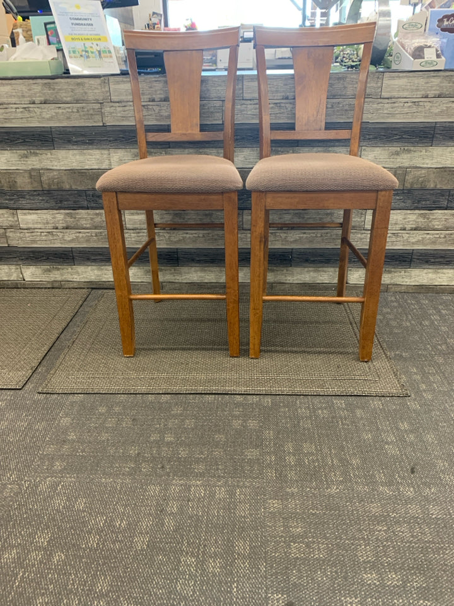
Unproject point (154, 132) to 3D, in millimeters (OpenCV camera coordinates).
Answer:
(-277, -651, 1658)

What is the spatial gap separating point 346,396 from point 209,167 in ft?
2.68

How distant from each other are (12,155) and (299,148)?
121 centimetres

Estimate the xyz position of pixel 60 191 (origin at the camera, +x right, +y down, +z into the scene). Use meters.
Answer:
(-0.72, -0.48, 1.89)

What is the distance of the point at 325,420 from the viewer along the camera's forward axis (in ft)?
4.00

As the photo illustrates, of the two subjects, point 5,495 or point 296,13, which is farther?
point 296,13

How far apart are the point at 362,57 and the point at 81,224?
1298mm

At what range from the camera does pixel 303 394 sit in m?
1.32

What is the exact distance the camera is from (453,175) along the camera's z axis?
1.75m

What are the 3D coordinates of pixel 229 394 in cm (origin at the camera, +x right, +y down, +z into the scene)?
(1, 28, 133)

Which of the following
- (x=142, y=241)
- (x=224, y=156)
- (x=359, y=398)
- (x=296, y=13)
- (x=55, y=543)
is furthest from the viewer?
(x=296, y=13)

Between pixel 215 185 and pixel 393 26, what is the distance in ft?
4.27

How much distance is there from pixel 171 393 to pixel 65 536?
1.65ft

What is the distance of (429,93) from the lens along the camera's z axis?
163cm

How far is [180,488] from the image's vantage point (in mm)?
1020

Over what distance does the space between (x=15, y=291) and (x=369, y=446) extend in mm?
1708

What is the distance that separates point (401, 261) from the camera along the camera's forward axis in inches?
75.1

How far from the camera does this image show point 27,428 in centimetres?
122

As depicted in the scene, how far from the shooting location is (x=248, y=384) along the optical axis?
1.36m

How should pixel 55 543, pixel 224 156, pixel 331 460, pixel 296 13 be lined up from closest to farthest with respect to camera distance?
1. pixel 55 543
2. pixel 331 460
3. pixel 224 156
4. pixel 296 13

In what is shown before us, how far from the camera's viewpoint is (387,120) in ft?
5.52

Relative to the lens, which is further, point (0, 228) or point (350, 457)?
point (0, 228)

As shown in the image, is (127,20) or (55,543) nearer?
(55,543)
